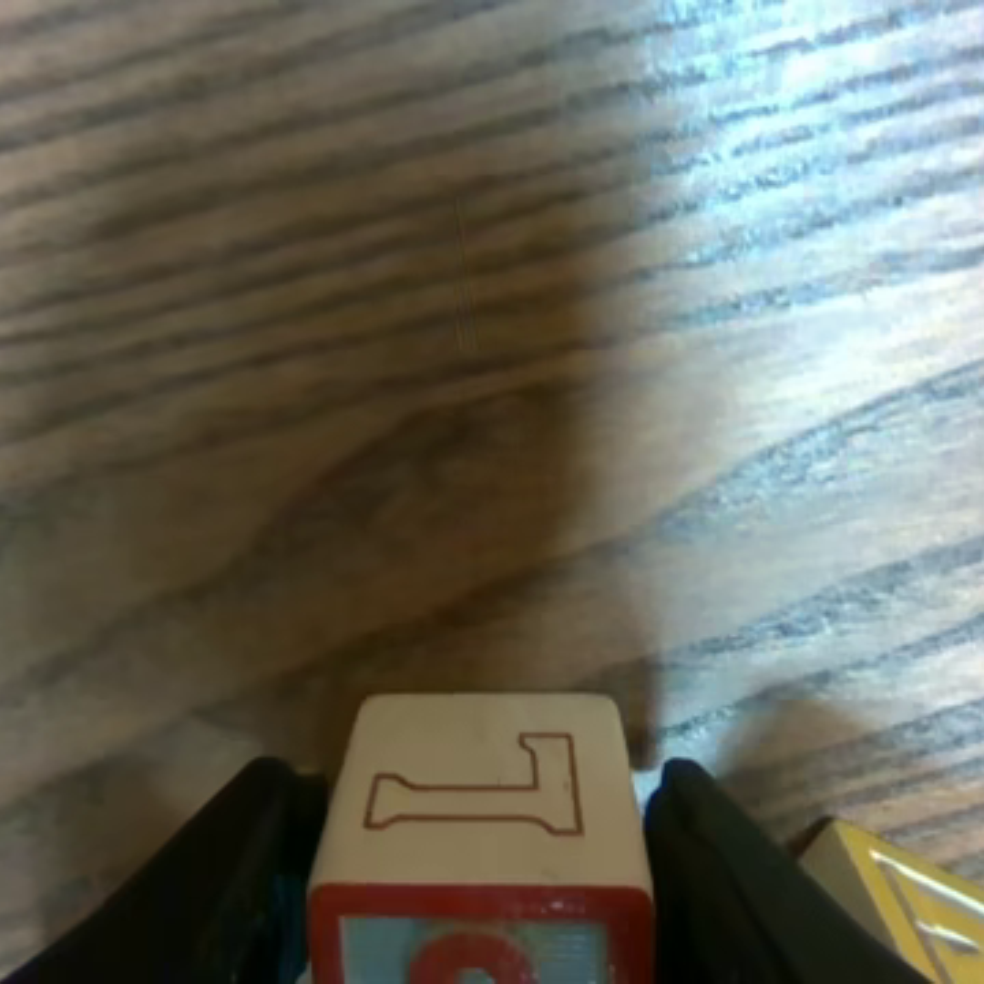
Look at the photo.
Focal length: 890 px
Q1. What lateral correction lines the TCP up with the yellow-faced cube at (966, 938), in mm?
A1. 56 mm to the right.

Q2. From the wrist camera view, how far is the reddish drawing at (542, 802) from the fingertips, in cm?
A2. 1.8 cm.

